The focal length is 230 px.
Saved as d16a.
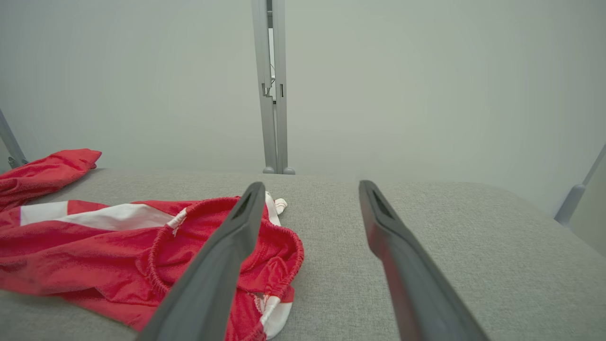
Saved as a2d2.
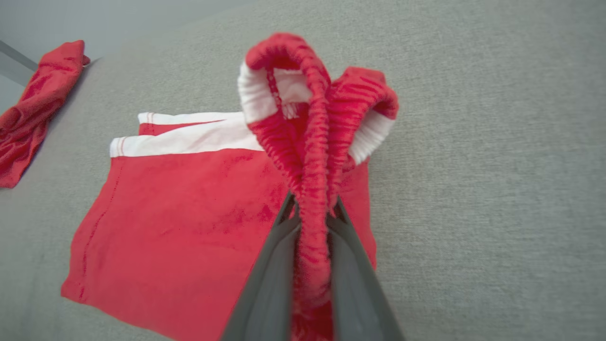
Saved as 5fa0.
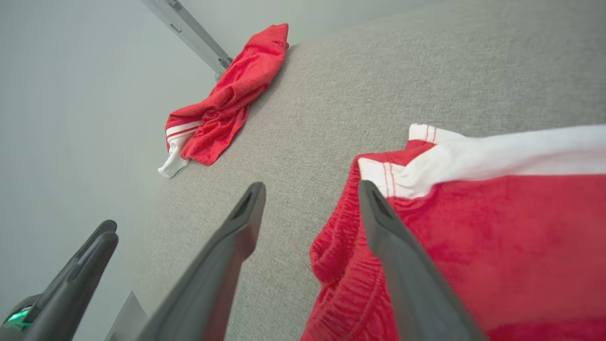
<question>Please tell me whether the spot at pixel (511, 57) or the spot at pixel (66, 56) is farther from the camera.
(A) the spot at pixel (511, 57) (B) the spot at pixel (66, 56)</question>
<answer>(B)</answer>
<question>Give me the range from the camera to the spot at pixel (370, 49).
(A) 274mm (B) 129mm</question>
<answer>(A)</answer>
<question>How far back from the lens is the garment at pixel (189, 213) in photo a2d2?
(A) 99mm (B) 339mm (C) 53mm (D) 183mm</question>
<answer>(D)</answer>
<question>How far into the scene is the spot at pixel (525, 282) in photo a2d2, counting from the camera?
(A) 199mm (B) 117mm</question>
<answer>(B)</answer>
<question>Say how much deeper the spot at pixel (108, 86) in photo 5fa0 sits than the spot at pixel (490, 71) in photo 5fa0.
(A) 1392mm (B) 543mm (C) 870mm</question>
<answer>(B)</answer>
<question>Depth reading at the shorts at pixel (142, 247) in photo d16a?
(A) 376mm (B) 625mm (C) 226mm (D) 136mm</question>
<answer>(C)</answer>
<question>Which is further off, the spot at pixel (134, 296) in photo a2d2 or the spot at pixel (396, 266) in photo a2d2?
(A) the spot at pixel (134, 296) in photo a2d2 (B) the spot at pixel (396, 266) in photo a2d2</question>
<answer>(A)</answer>
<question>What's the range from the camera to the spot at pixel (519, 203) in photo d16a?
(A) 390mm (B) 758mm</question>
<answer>(A)</answer>
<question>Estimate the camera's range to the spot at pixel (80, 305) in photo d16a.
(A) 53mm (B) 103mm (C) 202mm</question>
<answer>(C)</answer>
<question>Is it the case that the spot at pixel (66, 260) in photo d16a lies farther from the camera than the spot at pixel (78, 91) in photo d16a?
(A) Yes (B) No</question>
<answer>(B)</answer>
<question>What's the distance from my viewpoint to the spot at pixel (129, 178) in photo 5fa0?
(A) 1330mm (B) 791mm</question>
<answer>(B)</answer>
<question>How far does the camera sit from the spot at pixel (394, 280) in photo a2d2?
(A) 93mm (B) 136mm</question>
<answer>(B)</answer>
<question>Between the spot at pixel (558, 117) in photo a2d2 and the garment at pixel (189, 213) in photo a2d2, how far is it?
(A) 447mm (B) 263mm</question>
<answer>(B)</answer>
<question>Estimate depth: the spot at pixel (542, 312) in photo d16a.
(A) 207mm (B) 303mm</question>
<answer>(A)</answer>
